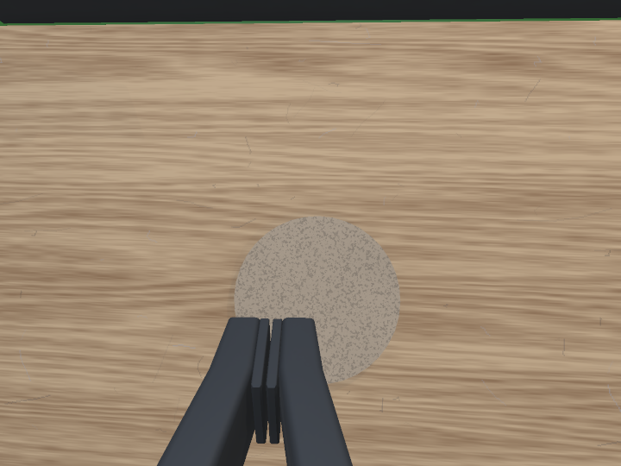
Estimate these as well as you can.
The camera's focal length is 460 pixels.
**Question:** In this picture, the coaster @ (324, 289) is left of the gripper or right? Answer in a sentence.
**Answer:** The coaster @ (324, 289) is positioned to the gripper's right.

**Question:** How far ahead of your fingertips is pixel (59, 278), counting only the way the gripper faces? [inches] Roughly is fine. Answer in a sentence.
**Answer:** In the gripper's forward direction, the gap from the tips to pixel (59, 278) measures 4 inches.

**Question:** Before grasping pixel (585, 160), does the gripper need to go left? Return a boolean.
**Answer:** False

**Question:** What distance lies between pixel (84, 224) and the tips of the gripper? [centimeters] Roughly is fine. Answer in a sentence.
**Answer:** The gap between the jaw tips and pixel (84, 224) is about 18 centimeters.

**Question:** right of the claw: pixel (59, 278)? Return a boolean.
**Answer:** False

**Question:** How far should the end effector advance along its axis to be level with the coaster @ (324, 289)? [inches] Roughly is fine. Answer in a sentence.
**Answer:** Only counting the approach direction, the coaster @ (324, 289) is forward of the fingertip plane by 4 inches.

